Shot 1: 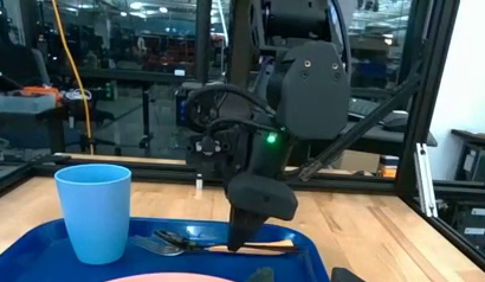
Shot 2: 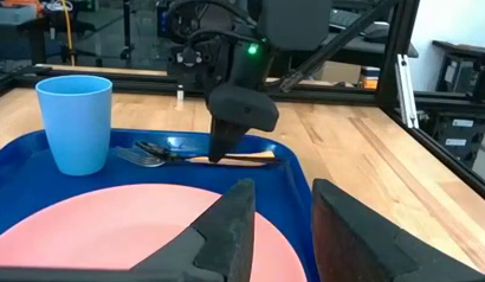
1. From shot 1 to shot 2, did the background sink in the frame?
no
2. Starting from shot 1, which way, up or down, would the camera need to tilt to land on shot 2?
down
